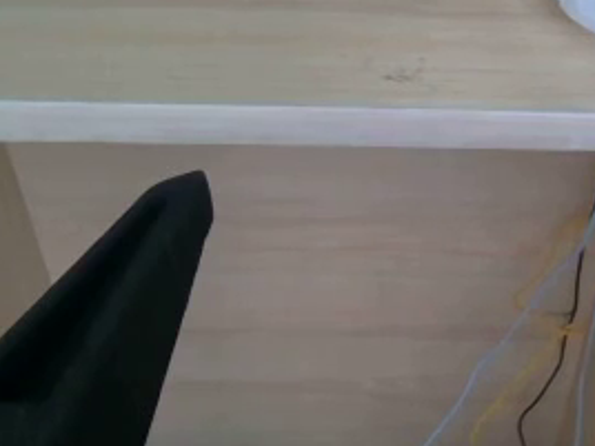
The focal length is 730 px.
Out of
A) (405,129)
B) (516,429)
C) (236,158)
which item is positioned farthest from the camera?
(516,429)

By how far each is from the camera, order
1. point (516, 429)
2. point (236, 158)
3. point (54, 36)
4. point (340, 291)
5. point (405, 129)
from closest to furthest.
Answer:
point (405, 129), point (54, 36), point (236, 158), point (340, 291), point (516, 429)

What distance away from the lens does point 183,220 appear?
0.401 ft

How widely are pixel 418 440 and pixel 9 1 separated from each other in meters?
0.989

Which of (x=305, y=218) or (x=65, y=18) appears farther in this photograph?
(x=305, y=218)

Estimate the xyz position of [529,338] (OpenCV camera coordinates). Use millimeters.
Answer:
(332, 168, 992)

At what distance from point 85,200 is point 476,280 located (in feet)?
1.636

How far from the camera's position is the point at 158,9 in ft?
1.302

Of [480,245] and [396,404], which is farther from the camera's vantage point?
[396,404]

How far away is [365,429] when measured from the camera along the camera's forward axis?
1.190 meters

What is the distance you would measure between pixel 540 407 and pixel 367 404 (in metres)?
0.274

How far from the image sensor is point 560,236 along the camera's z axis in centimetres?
89.3

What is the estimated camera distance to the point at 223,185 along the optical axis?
0.901 m

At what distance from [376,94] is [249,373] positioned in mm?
863

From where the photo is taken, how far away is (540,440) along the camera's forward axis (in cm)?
112.5

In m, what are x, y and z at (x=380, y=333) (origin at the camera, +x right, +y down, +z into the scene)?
(0.123, 0.164, 1.043)

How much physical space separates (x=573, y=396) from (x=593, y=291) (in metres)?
0.217

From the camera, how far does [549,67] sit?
33.1 centimetres

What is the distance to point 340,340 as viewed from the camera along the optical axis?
1058 mm

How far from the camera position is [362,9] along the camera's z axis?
1.288 feet

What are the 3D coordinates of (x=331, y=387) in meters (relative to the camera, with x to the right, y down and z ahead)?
(0.057, 0.257, 1.125)

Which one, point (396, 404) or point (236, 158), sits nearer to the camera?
point (236, 158)

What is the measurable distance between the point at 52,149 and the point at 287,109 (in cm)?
62.4
